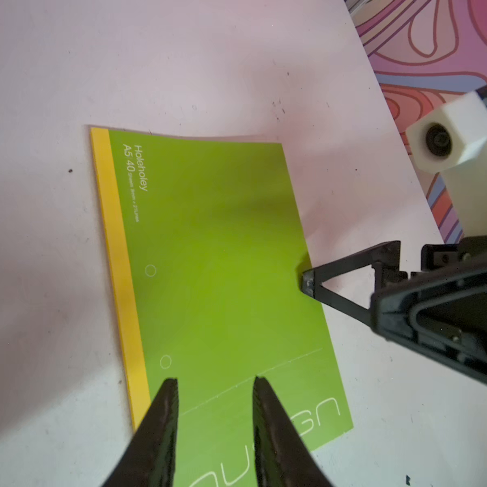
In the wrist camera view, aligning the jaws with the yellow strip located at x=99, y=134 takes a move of sixty-seven millimetres left and sixty-eight millimetres up.
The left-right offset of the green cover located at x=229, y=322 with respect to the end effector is eleven millimetres right.
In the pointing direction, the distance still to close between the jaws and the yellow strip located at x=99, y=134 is one hundred seven millimetres.
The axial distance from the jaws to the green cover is seventy-five millimetres.
